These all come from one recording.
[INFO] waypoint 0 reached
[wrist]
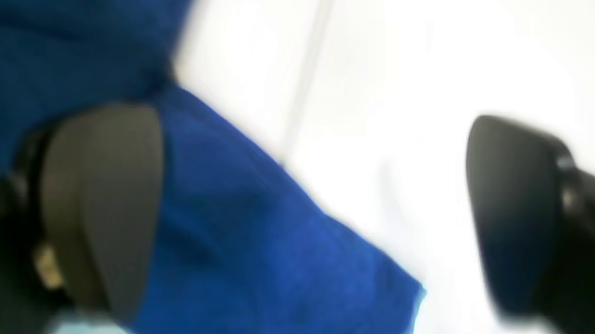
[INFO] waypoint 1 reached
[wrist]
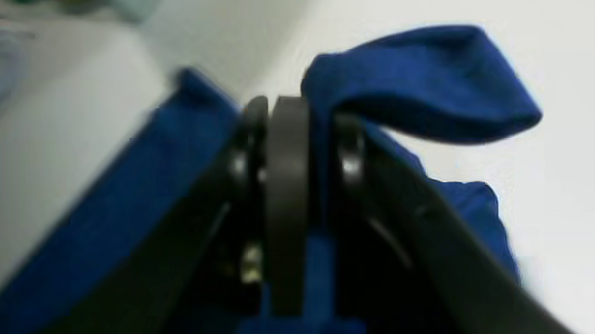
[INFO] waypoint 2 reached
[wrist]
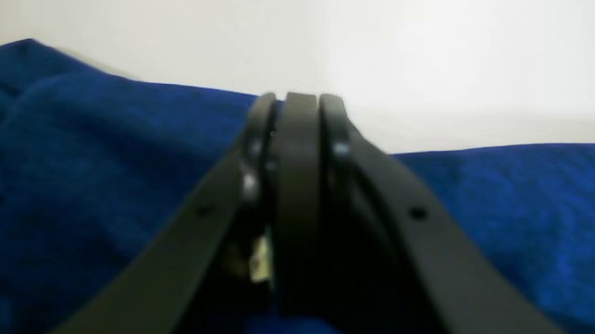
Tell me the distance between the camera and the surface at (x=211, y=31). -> About 16.7 cm.
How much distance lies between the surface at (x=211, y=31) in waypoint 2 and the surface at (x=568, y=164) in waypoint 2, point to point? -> About 11.7 cm.
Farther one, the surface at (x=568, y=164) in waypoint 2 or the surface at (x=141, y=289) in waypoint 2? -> The surface at (x=568, y=164) in waypoint 2.
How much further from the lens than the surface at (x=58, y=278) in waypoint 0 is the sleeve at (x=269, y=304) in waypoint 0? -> About 10.3 cm.
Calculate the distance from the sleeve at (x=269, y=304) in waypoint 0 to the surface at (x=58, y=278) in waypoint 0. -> About 11.1 cm.
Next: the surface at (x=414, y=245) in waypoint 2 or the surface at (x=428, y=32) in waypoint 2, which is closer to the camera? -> The surface at (x=414, y=245) in waypoint 2.
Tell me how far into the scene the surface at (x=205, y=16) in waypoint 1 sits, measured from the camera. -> About 46.5 cm.
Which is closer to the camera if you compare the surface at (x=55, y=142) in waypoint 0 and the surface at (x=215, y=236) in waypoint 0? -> The surface at (x=55, y=142) in waypoint 0.
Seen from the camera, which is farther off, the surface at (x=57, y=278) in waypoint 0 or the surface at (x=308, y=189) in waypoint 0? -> The surface at (x=308, y=189) in waypoint 0.
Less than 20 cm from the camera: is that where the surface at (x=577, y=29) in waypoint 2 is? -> Yes.
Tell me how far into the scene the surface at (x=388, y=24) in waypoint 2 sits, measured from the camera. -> About 15.6 cm.
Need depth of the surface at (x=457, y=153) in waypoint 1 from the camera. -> About 32.9 cm.
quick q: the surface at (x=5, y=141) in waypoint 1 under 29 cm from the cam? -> No.
